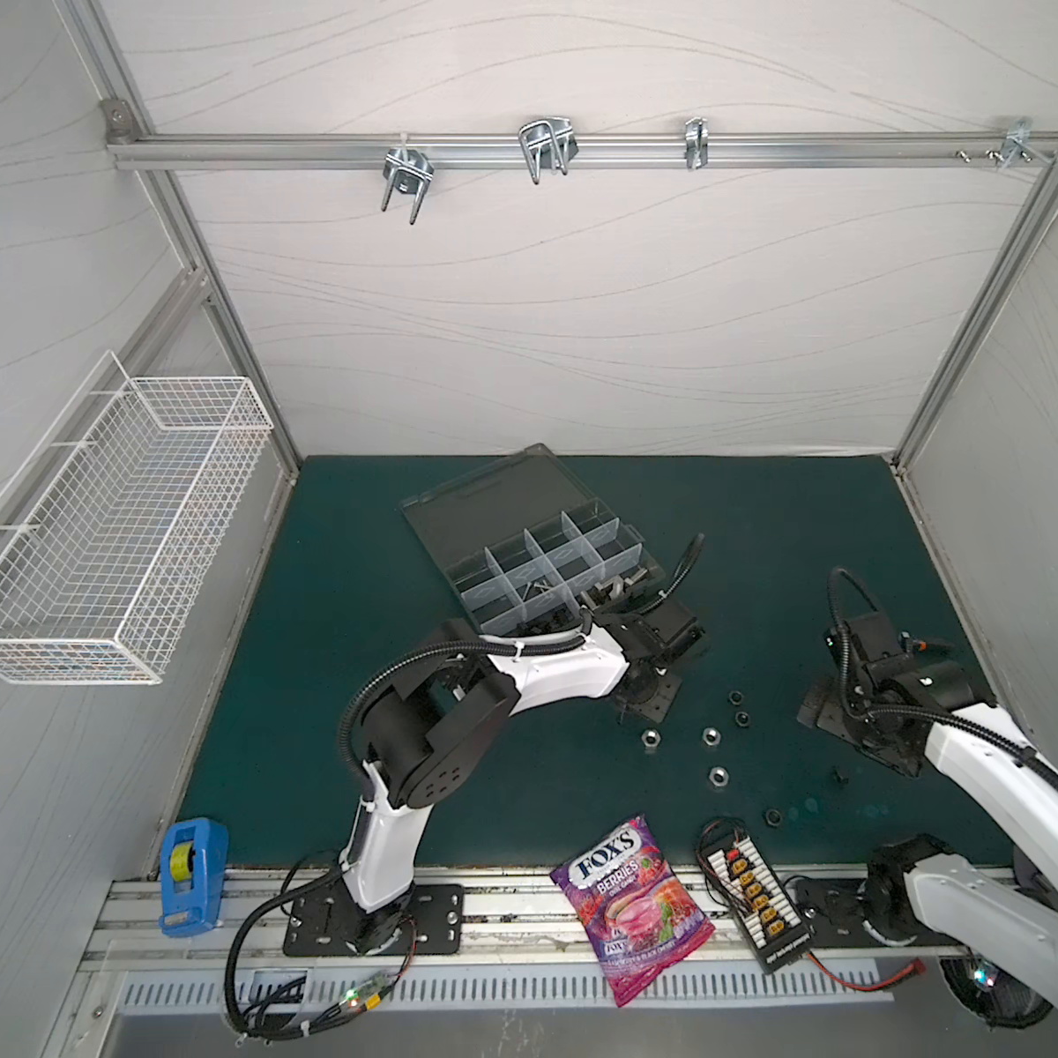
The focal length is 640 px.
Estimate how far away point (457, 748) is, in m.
0.491
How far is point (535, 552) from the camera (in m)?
1.058
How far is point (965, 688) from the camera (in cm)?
57.9
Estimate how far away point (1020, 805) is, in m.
0.486
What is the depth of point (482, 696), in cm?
49.6
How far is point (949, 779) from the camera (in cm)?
55.7
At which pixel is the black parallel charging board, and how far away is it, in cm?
(736, 864), 77.0 cm
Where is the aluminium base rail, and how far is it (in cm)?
(942, 905), 61.1 cm
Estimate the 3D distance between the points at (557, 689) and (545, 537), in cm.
54.4
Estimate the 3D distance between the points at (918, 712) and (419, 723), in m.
0.426
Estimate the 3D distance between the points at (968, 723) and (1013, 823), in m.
0.076
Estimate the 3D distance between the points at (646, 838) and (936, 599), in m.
0.630
